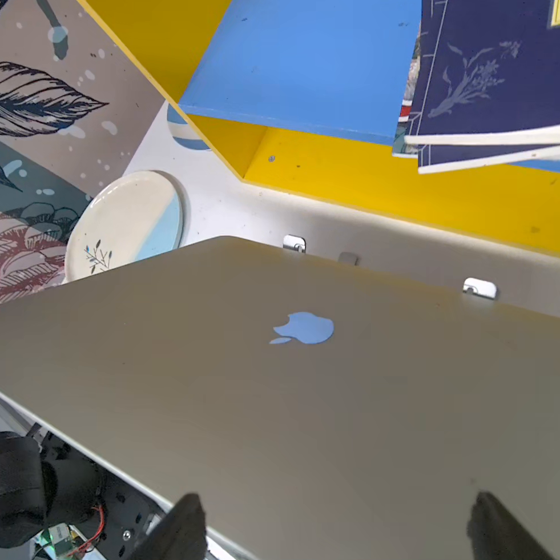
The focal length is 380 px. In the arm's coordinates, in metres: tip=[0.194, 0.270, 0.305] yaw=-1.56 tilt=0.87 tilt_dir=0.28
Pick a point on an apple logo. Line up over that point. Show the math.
Apple logo: pixel (306, 328)
Going straight down, the gripper lands at: (361, 503)
Error right in the picture ≈ -0.046 m
Error up in the picture ≈ 0.073 m
Picture right, in the arm's axes = (cos(yaw), sin(yaw)) = (cos(-1.56), sin(-1.56)) = (0.011, -1.000)
Picture up, in the arm's axes = (-sin(yaw), cos(yaw)) = (1.000, 0.011)
Move = error right × picture right + error up × picture up = -0.046 × (0.011, -1.000) + 0.073 × (1.000, 0.011) = (0.072, 0.047) m
Goal = tip + move = (0.194, 0.270) + (0.072, 0.047) = (0.266, 0.317) m
Length of the move = √(0.072² + 0.047²) = 0.086 m
Lined up already (within 0.02 m)? 0.086 ≥ 0.02, so no
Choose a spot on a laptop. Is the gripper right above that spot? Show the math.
Laptop: pixel (313, 390)
Going straight down, the gripper lands at: (361, 503)
Error right in the picture ≈ -0.029 m
Error up in the picture ≈ 0.036 m
Picture right, in the arm's axes = (cos(yaw), sin(yaw)) = (cos(-1.56), sin(-1.56)) = (0.011, -1.000)
Picture up, in the arm's axes = (-sin(yaw), cos(yaw)) = (1.000, 0.011)
Move = error right × picture right + error up × picture up = -0.029 × (0.011, -1.000) + 0.036 × (1.000, 0.011) = (0.036, 0.029) m
Goal = tip + move = (0.194, 0.270) + (0.036, 0.029) = (0.230, 0.299) m
Length of the move = √(0.036² + 0.029²) = 0.046 m
Lined up (within 0.02 m)? 0.046 ≥ 0.02, so no
